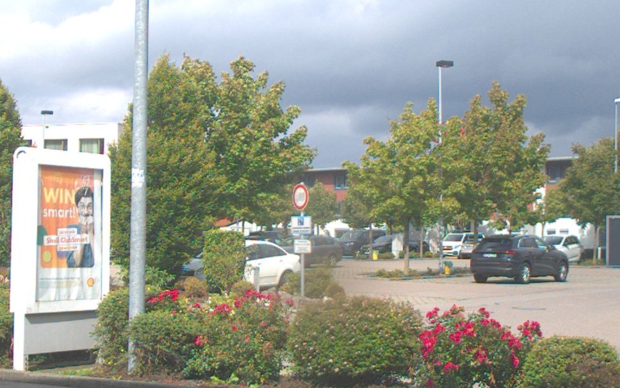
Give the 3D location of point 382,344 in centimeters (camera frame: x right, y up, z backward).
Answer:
(71, -141, -1026)

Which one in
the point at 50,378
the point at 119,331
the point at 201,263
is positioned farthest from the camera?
the point at 201,263

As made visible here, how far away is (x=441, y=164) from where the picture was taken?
40.3m

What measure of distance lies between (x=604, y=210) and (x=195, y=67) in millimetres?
27947

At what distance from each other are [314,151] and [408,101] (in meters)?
8.02

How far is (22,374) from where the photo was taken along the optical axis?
11.4 meters

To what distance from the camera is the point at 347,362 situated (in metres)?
10.2

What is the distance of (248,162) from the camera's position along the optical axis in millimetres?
30648

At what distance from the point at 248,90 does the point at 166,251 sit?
8087mm

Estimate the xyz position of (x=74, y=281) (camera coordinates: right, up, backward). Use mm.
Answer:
(-3062, -1091, -13249)

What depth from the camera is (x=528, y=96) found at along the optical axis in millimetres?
44163

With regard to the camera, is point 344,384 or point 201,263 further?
point 201,263

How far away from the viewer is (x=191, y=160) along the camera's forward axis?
86.5ft

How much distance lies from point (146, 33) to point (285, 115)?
20.2 meters

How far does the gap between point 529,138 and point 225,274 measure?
73.4 ft

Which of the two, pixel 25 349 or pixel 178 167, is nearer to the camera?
pixel 25 349

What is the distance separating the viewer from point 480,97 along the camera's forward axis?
43339 millimetres

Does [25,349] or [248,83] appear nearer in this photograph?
[25,349]

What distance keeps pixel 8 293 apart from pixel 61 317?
4.76 ft

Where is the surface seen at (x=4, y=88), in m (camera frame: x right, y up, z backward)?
(-9.99, 3.30, -33.29)

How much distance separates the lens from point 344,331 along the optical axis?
10.3 metres

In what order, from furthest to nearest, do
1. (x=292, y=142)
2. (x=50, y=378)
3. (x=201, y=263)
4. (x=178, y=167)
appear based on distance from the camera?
(x=292, y=142) → (x=201, y=263) → (x=178, y=167) → (x=50, y=378)

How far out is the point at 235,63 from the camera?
1312 inches
